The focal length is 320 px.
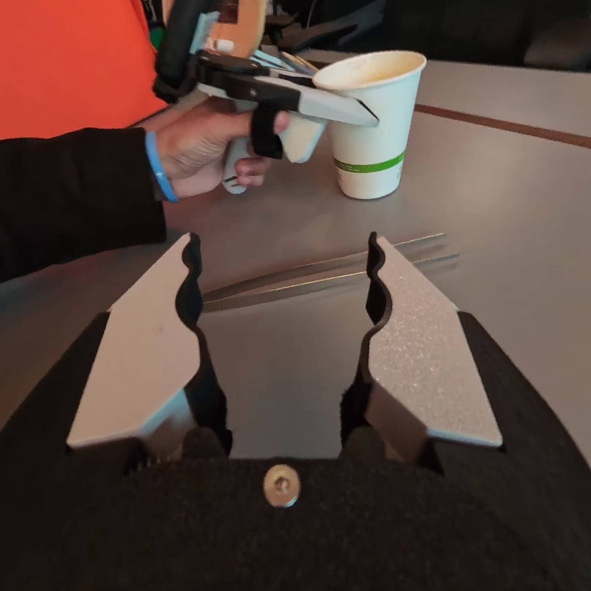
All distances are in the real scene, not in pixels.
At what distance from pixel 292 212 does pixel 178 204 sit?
0.158 m

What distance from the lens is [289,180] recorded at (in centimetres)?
37.3

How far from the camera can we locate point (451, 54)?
0.753 metres

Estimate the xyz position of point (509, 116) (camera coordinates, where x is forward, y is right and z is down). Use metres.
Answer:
(0.371, 0.258, -0.219)

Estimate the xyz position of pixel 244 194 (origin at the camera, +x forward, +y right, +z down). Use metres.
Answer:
(0.373, -0.063, -0.125)

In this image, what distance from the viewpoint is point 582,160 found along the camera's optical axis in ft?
0.981

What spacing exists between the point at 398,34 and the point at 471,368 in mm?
1067

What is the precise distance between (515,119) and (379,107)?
23.4 centimetres

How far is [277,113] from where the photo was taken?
244mm

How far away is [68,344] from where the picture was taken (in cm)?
27.4

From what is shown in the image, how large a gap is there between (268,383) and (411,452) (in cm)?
15.8

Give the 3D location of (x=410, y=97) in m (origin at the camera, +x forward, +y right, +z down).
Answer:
(0.246, 0.093, -0.162)

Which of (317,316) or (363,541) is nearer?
(363,541)

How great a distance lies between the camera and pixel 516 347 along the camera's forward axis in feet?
0.666

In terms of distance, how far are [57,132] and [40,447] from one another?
0.664 meters

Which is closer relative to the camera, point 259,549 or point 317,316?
point 259,549

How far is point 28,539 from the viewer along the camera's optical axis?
5.0 cm

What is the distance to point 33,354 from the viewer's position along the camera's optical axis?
275 millimetres

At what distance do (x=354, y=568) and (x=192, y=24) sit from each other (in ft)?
1.042

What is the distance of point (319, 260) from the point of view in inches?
11.06
